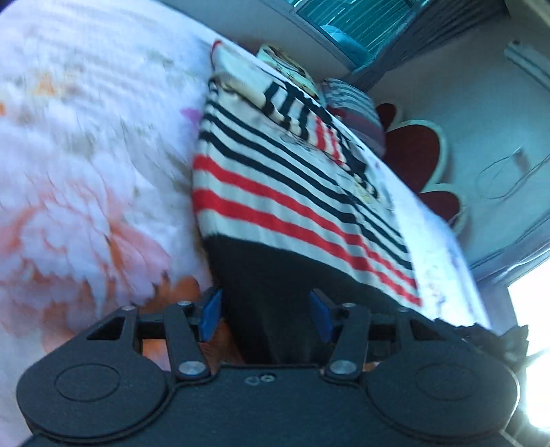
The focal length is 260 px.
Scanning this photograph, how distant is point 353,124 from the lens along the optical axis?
1466mm

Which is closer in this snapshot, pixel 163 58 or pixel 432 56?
pixel 163 58

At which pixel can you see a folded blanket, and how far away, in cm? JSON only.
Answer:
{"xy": [285, 65], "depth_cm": 128.4}

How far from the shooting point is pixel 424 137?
1545 millimetres

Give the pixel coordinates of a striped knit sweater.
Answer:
[275, 179]

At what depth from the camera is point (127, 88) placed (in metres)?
0.146

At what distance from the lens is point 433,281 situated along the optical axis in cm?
48.6

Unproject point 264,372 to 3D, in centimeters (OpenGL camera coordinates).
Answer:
(-0.1, -3.7, -6.1)

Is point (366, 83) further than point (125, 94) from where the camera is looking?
Yes

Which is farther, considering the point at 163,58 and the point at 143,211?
the point at 163,58

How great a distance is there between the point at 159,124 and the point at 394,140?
6.720 feet

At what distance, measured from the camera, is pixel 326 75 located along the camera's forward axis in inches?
68.74

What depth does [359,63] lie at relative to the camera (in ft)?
5.726

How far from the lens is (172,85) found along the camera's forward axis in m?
0.188

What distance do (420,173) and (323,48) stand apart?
3.905ft

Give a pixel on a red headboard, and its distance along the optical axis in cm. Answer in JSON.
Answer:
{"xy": [413, 155], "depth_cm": 160.3}

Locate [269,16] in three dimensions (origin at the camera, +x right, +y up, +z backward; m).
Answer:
(0.011, 1.541, -1.310)

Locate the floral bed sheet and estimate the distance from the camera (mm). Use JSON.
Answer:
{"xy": [86, 138], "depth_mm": 106}

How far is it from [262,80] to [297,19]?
1.674 meters

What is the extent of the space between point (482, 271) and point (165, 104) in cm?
150.1

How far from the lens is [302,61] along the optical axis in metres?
1.628
